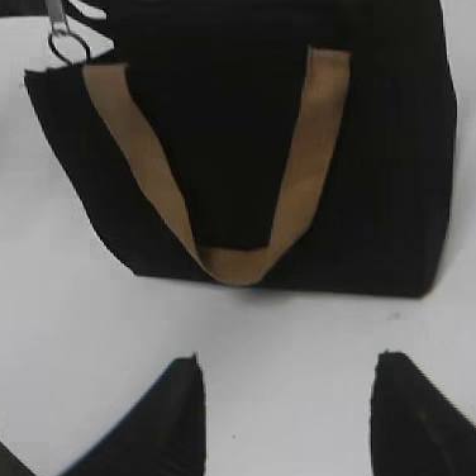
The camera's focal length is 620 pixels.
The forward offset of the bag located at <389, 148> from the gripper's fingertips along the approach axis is 25 cm.
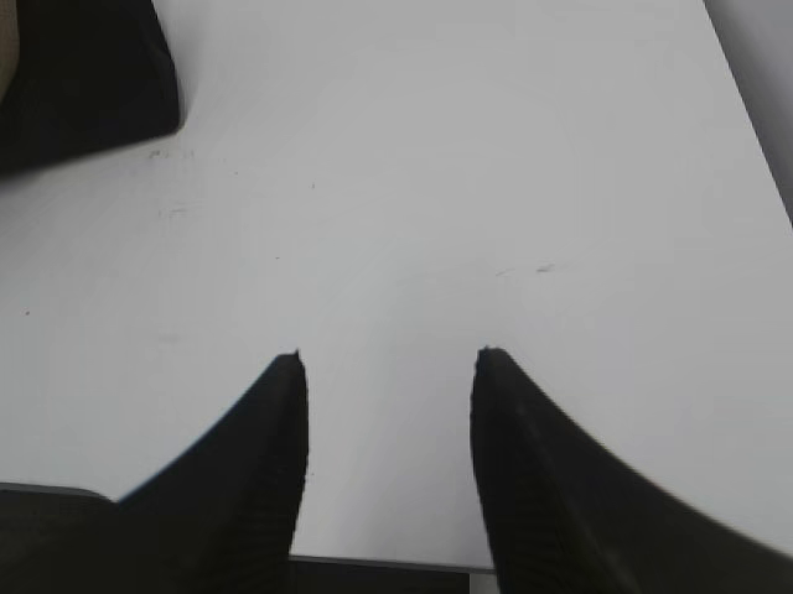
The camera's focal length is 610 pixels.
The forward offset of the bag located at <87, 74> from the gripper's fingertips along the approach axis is 31 cm.
